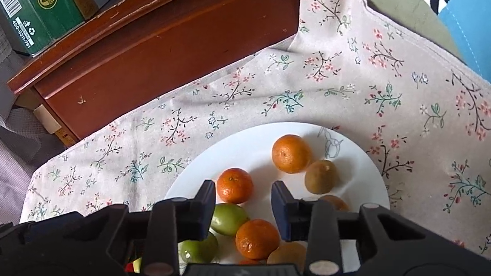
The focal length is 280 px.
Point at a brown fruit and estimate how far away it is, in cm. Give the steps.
Position in the image: (320, 174)
Edge pixels: (304, 178), (337, 175)
Span in the image = sqrt((337 - 304)^2 + (178 - 175)^2) = 33 px
True span: about 2.7 cm
Depth = focal length * true span / span in the image = 280 * 2.7 / 33 = 22.9 cm
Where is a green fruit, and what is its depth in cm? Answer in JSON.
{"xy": [228, 217], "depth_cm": 21.5}
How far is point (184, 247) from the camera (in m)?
0.205
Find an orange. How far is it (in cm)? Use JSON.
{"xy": [258, 237], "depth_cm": 19.0}
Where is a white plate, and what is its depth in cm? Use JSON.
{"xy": [247, 149], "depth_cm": 28.2}
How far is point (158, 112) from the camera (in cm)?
38.8
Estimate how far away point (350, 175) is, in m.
0.219
